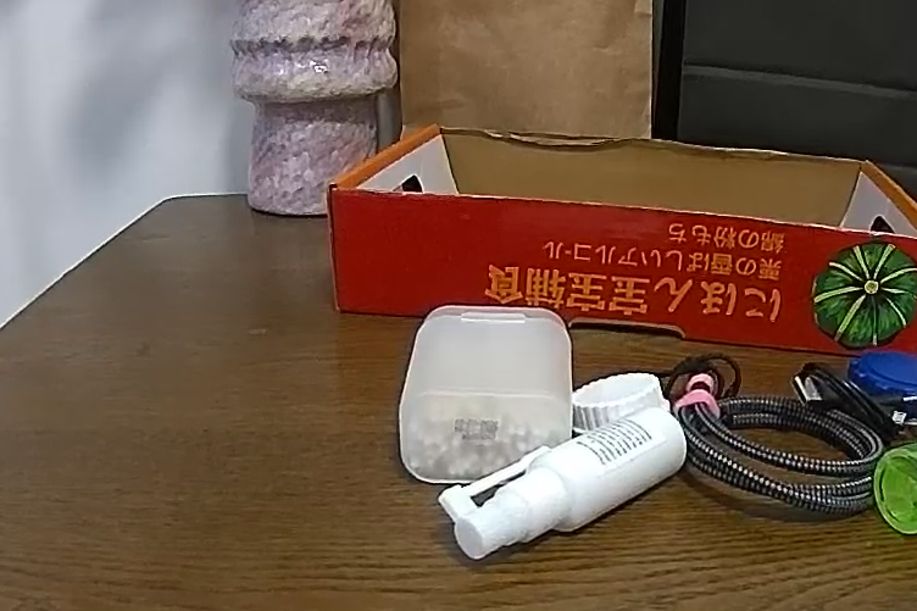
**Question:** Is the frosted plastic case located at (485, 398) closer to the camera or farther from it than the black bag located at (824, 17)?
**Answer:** closer

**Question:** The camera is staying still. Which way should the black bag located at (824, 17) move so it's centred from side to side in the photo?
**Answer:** left

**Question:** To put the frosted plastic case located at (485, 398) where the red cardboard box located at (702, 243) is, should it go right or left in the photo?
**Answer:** right

